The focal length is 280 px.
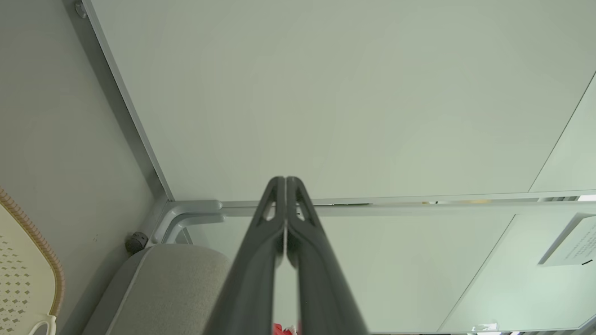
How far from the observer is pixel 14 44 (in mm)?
444

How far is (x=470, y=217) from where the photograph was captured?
3.073 ft

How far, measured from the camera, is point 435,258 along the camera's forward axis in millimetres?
1075

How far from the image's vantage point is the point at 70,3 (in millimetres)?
567

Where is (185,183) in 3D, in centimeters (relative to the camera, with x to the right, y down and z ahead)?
(-35.6, 5.2, 85.4)

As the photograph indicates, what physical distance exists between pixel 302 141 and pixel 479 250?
0.80 meters

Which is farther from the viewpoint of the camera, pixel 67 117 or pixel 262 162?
pixel 262 162

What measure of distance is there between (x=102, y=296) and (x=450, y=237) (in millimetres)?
1086

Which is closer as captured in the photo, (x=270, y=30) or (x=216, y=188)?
(x=270, y=30)

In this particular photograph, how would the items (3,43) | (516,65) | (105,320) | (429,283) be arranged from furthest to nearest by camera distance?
(429,283) > (516,65) > (105,320) > (3,43)

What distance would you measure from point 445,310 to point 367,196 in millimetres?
873

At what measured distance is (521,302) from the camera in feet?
4.20

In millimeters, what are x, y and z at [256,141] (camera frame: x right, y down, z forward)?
(-116, -71, 760)

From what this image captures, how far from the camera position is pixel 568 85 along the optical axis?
2.171 ft

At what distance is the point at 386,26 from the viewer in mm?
586

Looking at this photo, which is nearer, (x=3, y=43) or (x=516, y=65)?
(x=3, y=43)

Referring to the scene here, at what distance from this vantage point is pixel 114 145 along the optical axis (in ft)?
2.34

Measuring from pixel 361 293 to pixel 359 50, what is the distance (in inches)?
40.93

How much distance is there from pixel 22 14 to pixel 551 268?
179.1cm

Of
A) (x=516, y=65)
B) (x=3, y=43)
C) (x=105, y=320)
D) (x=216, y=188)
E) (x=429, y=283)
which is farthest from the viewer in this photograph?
(x=429, y=283)

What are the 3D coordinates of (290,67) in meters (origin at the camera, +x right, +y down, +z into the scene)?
(-0.017, -0.228, 0.637)

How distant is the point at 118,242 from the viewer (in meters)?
0.72

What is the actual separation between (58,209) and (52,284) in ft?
0.73
